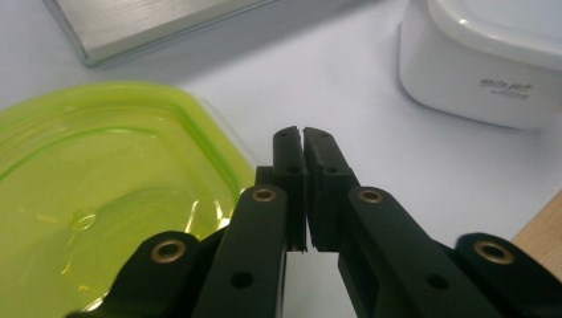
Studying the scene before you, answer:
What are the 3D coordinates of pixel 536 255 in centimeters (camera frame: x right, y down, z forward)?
(15.0, 5.7, 16.7)

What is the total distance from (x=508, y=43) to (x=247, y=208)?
0.506ft

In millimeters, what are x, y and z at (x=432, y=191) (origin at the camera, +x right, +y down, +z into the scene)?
(91, 20, 170)

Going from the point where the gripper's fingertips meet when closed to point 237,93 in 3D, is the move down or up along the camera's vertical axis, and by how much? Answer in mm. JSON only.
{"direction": "up", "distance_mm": 50}

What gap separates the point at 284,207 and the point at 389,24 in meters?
0.234

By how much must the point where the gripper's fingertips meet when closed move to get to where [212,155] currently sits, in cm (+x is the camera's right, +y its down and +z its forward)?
(-4.7, -0.8, 4.5)

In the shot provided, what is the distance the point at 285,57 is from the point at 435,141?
120mm

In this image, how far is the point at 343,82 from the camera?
206mm

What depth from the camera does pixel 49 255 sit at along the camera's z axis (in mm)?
114

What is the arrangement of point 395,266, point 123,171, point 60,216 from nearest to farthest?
1. point 395,266
2. point 60,216
3. point 123,171

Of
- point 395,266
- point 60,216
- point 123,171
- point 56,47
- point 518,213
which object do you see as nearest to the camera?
point 395,266

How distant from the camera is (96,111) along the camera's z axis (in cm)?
16.4

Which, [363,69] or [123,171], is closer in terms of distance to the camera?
[123,171]

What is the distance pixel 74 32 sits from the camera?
18.7cm

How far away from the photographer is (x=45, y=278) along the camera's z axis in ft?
0.351

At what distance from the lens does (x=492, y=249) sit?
6.0 cm

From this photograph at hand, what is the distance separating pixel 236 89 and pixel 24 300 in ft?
0.485

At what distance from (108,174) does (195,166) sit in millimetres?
43

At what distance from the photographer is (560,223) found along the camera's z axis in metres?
0.180

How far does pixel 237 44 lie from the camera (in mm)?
216

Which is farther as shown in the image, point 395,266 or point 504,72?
point 504,72

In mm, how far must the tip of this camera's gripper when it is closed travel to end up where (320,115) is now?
86

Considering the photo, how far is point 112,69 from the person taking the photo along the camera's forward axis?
19.2 cm

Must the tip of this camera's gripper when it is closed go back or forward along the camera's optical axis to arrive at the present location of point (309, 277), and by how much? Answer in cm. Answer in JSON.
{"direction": "forward", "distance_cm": 2.6}

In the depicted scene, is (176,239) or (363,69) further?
(363,69)

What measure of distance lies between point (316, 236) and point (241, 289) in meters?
0.040

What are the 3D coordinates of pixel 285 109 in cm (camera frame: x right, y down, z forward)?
(0.4, -3.2, 19.0)
